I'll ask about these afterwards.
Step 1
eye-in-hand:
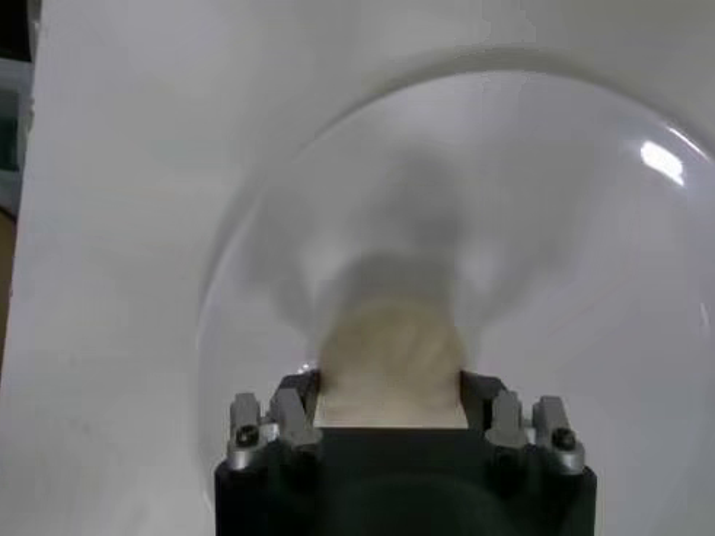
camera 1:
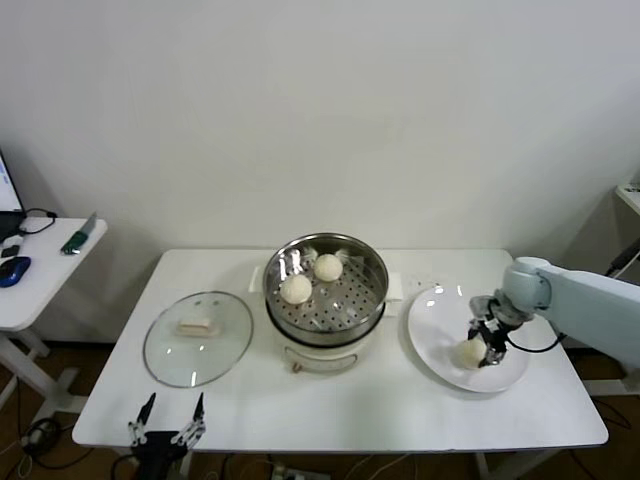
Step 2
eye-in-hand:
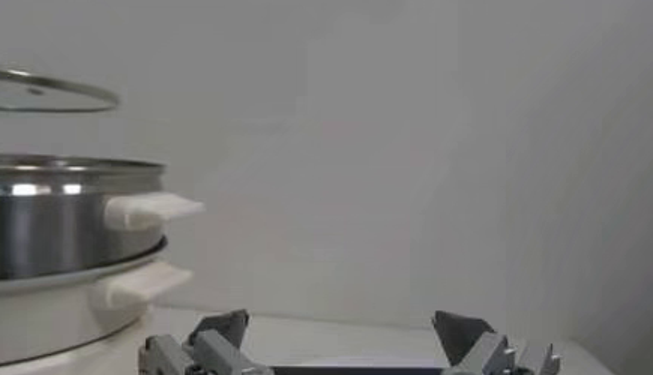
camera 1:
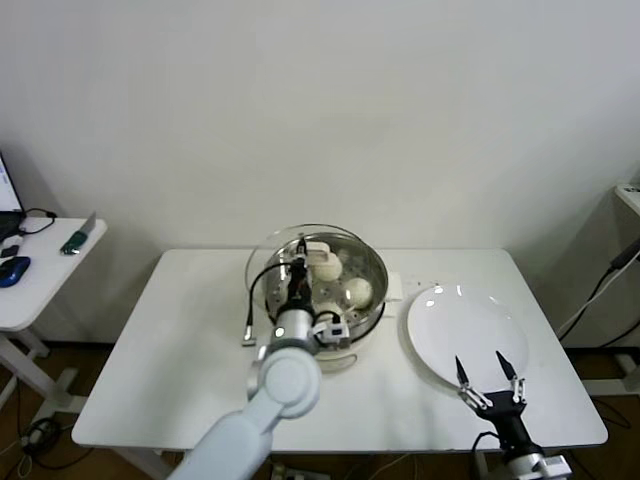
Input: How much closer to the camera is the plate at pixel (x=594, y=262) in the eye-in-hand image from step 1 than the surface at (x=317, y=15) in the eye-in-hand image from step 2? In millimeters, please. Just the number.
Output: 422
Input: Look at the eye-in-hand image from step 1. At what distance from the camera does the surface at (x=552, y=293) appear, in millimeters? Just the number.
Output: 258
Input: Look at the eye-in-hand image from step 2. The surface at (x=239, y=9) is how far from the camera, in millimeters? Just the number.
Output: 690
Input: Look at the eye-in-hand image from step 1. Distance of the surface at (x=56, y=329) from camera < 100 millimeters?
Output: Nope.
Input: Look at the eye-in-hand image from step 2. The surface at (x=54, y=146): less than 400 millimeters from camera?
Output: Nope.
